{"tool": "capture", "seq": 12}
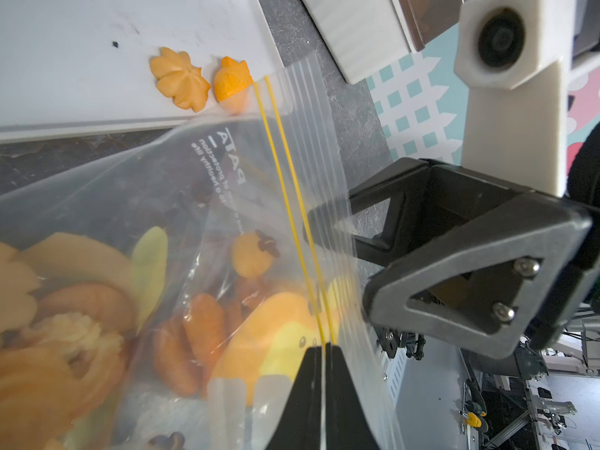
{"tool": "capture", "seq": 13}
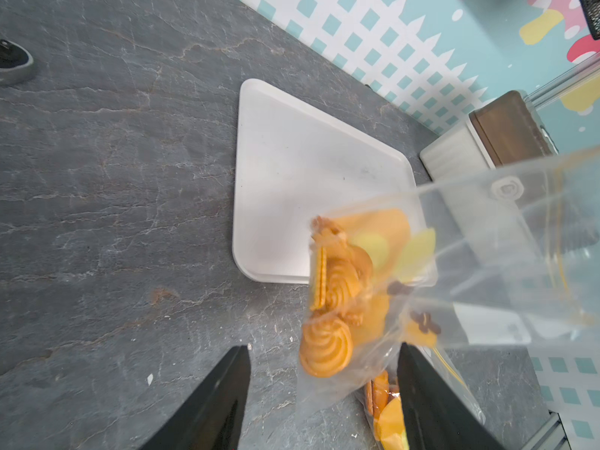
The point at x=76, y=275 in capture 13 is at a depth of 20.2 cm.
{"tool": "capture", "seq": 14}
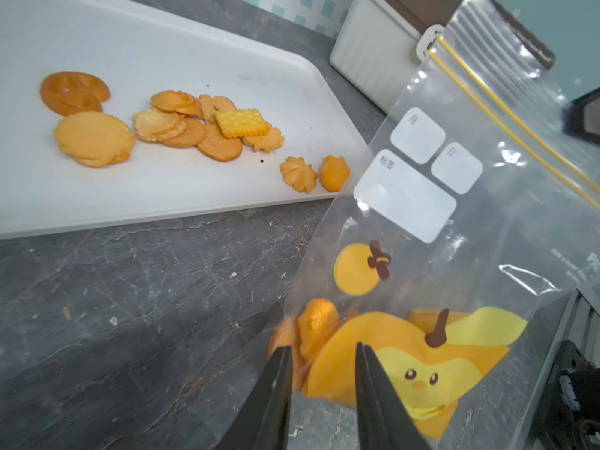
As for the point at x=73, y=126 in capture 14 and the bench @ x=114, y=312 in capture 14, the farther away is the point at x=73, y=126 in capture 14.
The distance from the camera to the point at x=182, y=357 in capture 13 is 21.9 cm.
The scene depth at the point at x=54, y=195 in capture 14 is 16.8 cm.
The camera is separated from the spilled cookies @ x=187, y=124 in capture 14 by 23.1 cm.
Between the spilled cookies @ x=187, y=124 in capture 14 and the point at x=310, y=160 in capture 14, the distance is 13.4 cm.
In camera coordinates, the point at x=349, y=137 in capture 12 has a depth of 43.3 cm.
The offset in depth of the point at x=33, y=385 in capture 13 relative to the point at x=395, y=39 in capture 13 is -34.7 cm.
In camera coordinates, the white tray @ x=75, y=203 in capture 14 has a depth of 17.1 cm.
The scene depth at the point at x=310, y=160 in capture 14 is 30.3 cm.
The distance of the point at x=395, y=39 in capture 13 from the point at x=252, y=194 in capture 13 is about 48.7 cm.
